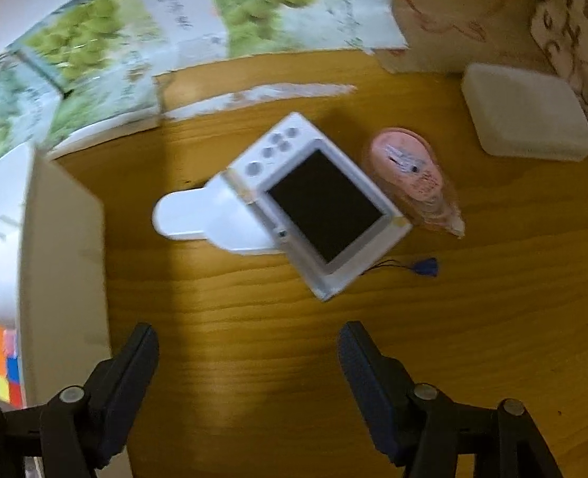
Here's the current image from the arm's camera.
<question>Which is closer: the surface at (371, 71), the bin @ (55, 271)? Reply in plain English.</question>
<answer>The bin @ (55, 271).</answer>
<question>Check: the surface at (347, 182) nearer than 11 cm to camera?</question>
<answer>No.</answer>
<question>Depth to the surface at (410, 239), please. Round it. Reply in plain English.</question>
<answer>Roughly 20 cm.</answer>
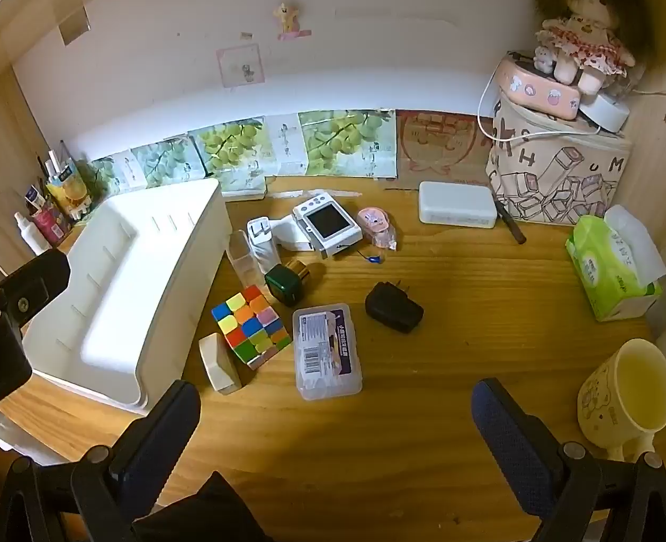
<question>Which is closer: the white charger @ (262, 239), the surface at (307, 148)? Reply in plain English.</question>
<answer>The white charger @ (262, 239).</answer>
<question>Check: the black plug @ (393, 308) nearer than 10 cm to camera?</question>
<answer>No.</answer>
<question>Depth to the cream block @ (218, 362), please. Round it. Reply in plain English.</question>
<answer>Roughly 30 cm.</answer>
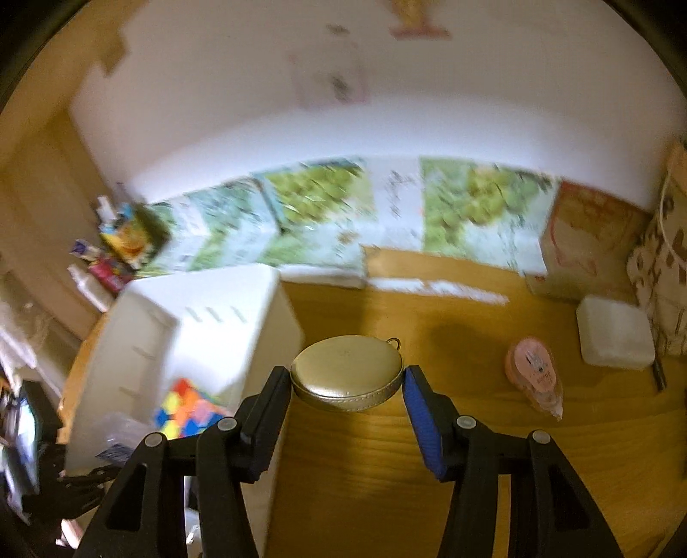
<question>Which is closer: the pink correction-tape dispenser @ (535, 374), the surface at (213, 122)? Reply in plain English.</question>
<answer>The pink correction-tape dispenser @ (535, 374).</answer>
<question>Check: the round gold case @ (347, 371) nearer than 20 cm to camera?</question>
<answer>Yes.</answer>
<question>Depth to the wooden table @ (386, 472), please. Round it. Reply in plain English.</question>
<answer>Roughly 18 cm.</answer>
